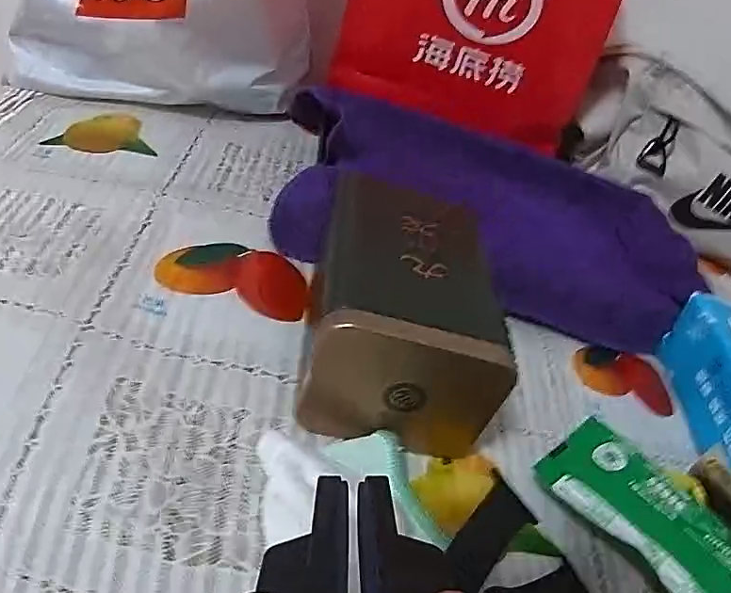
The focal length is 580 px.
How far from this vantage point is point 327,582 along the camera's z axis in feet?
0.273

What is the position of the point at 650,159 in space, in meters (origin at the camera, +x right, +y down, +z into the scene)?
(0.285, -0.142, 0.520)

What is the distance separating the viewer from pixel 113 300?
261mm

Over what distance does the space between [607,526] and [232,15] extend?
394 mm

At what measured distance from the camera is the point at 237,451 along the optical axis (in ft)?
0.721

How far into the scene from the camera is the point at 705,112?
0.498 metres

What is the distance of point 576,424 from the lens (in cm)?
29.6

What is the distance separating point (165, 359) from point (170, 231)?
98 mm

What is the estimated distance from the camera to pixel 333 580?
8.4cm

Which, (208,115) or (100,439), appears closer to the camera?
(100,439)

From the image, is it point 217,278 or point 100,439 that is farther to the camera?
point 217,278

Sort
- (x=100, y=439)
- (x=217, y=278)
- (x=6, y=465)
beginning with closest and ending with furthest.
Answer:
1. (x=6, y=465)
2. (x=100, y=439)
3. (x=217, y=278)

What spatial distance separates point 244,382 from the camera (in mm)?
248

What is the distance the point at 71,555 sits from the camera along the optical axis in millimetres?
163

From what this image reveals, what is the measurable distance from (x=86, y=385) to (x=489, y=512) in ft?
0.579

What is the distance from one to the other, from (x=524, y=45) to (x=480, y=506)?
1.300ft

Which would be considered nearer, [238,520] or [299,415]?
[238,520]

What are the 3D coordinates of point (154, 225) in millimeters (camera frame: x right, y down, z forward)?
(-120, -42, 314)

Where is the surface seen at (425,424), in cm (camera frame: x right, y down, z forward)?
(2.5, 5.3, 23.6)

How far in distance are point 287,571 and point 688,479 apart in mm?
252

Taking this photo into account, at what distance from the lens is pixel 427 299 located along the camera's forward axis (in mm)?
229

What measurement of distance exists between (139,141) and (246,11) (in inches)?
4.77

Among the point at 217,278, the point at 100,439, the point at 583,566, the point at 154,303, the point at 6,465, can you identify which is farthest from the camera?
the point at 217,278
